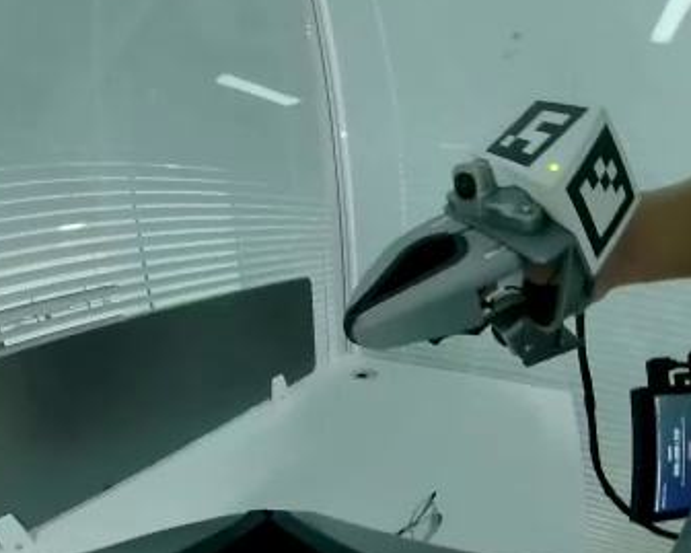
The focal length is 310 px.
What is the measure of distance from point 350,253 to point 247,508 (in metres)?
0.679

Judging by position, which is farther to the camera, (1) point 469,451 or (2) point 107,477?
(1) point 469,451

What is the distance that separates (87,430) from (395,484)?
433 millimetres

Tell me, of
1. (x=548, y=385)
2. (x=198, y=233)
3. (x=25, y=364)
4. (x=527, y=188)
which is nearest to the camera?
(x=527, y=188)

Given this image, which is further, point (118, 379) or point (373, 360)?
point (373, 360)

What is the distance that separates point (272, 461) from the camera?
40.1 cm

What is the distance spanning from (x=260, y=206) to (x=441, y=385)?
1.868ft

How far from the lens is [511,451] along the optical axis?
456 millimetres

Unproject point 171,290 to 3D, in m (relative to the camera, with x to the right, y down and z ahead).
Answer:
(-0.270, 0.013, 0.442)

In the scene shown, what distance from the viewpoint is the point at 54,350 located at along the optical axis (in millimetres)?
260

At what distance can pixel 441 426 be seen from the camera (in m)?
0.532

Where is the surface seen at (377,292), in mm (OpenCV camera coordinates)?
(20, 10, 201)

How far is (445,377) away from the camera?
76.7 centimetres

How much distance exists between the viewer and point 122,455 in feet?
1.025

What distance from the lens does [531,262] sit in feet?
0.507

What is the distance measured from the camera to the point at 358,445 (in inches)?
18.19

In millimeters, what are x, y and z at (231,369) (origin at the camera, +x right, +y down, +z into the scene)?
(-200, 160, 506)

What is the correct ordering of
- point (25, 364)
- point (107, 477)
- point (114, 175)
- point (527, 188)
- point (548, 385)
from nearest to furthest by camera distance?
point (527, 188) → point (25, 364) → point (107, 477) → point (114, 175) → point (548, 385)

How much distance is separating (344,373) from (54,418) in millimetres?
647

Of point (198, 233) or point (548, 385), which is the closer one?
point (198, 233)

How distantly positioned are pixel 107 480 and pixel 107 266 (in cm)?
31.4

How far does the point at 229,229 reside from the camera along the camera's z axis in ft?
1.815

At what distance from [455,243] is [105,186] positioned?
43.9cm
